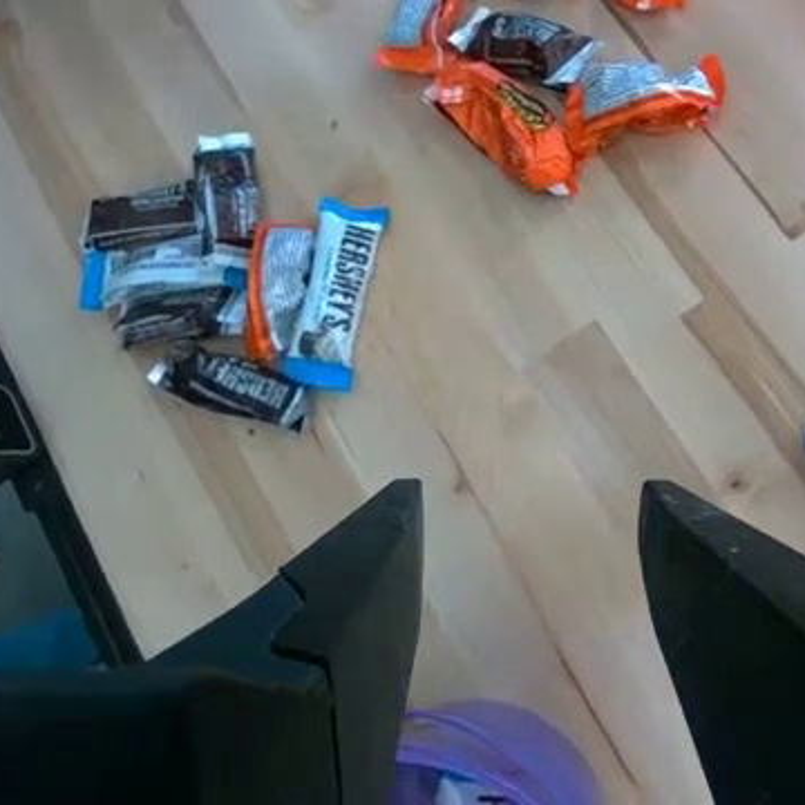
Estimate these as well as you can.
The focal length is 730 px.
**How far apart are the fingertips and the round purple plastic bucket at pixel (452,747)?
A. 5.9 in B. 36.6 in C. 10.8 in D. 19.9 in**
A

